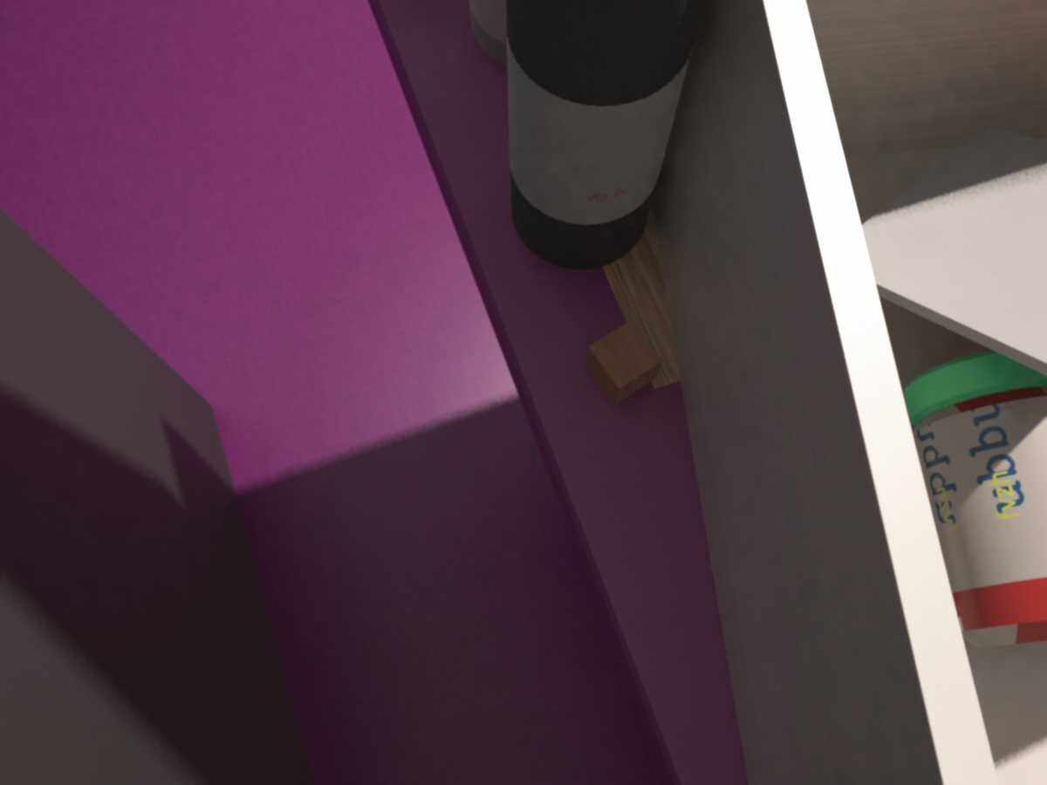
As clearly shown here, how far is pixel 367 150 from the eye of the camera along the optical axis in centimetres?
127.6

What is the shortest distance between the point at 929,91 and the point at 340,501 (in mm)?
883

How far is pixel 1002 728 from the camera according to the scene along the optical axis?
334mm

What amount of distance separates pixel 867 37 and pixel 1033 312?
11.7cm

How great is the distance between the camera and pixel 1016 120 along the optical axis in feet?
1.296

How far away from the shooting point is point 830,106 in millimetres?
221

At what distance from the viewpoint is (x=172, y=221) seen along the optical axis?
1.241 metres

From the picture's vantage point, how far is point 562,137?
305 millimetres

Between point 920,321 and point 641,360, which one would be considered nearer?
point 641,360

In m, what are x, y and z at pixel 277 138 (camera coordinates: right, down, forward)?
(-0.343, -0.354, 1.282)

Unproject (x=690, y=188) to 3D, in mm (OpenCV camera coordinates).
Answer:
(59, -72, 328)

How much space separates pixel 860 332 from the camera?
0.203 m

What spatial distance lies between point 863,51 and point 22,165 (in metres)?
1.250

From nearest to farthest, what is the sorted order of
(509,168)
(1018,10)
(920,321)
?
1. (1018,10)
2. (920,321)
3. (509,168)

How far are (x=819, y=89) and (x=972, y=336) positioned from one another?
115 mm

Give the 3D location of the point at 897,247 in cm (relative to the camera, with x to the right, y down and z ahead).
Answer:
(13.2, -5.1, 32.6)

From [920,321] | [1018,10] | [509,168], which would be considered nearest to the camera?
[1018,10]

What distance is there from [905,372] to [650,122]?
0.520 ft

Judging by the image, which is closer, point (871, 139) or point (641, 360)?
point (641, 360)

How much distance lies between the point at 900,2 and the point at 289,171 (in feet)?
3.495

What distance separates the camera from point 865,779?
0.703 ft

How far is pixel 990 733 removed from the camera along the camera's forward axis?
13.13 inches
